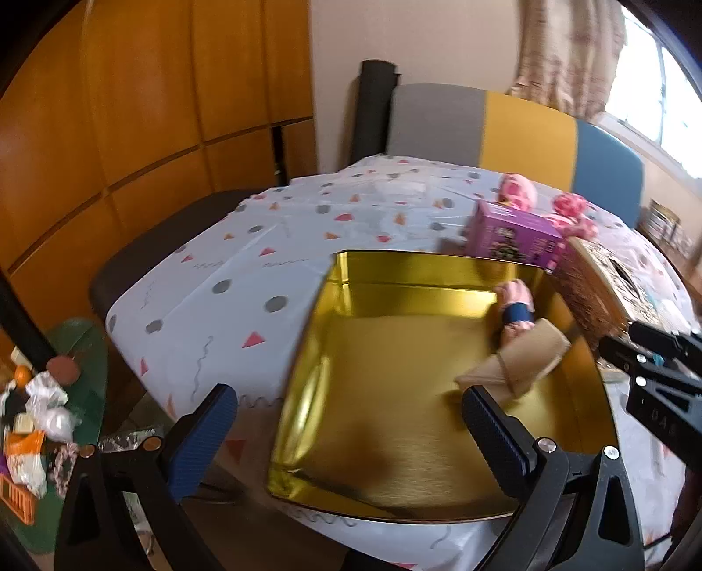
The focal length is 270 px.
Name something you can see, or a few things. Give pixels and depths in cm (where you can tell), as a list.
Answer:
- pink spotted plush toy (566,211): 33.1 cm
- blue band (518,314)
- gold tin tray (395,439): 20.4 cm
- striped chair (527,136): 68.0 cm
- ornate silver tissue box (610,281)
- purple box (513,235): 28.4 cm

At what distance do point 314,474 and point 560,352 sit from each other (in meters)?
0.228

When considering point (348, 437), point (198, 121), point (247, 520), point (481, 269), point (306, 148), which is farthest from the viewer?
point (306, 148)

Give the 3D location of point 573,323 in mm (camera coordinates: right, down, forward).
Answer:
(245, 18, 218)

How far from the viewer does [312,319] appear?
0.798 feet

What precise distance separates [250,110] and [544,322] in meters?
1.176

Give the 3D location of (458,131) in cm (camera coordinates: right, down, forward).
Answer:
(41.4, -66.2, 79.8)

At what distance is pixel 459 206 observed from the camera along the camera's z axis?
1.800ft

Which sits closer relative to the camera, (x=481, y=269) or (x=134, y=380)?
(x=481, y=269)

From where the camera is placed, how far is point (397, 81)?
88.9 centimetres

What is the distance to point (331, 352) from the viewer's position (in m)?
0.275

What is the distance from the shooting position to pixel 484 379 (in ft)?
0.670

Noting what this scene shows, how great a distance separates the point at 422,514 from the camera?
15.5 centimetres

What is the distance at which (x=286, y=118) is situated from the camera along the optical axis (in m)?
1.033

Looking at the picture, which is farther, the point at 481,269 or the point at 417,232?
the point at 417,232

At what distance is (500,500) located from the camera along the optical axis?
0.497 ft

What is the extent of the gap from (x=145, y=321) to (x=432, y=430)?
400 millimetres

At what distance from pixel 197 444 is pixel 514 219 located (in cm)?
36.7
